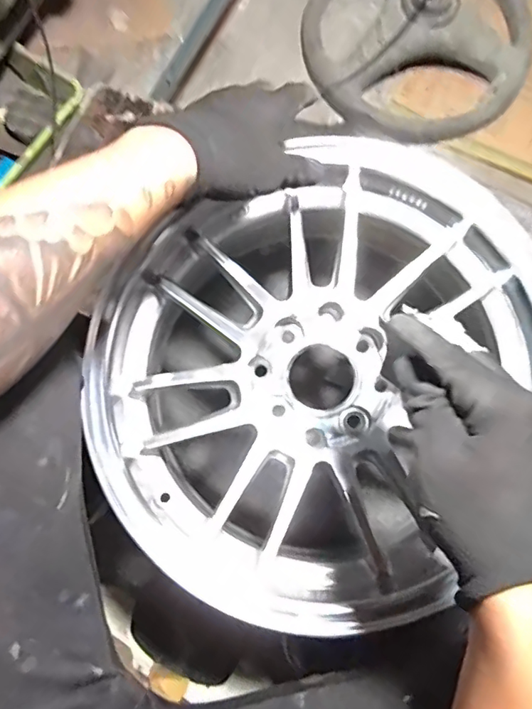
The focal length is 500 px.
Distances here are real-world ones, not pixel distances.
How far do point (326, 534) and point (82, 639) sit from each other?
27.2 centimetres

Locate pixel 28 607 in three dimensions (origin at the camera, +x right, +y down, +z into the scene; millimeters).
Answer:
(-159, 169, 329)

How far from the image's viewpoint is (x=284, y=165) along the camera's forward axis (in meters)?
0.37

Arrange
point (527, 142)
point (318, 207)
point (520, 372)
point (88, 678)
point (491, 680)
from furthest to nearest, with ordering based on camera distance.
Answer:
point (527, 142)
point (318, 207)
point (520, 372)
point (88, 678)
point (491, 680)

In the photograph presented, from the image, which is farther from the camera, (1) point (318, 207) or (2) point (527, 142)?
(2) point (527, 142)

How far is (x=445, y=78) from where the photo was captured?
0.93 metres

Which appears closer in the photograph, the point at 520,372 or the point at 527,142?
the point at 520,372

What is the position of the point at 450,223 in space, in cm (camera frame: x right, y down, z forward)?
(16.7, -11.9, 45.3)

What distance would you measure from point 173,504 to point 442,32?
903mm

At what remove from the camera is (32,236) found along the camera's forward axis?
0.25 metres

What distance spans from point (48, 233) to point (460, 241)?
0.35 metres

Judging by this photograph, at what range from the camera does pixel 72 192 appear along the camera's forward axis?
0.893ft

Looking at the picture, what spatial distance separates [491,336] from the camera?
0.45m

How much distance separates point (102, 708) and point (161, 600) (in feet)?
1.26

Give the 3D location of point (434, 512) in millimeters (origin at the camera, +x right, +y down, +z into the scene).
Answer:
(80, 75, 236)

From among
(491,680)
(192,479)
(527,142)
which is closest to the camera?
(491,680)

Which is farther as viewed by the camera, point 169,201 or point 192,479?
point 192,479

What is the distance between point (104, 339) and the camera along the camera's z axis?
0.43m

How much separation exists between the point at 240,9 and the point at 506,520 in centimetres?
103.7

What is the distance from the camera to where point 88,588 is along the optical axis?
0.39 m

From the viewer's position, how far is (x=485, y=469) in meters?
0.23

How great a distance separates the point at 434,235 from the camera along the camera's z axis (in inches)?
17.71

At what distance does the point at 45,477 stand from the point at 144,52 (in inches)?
34.09
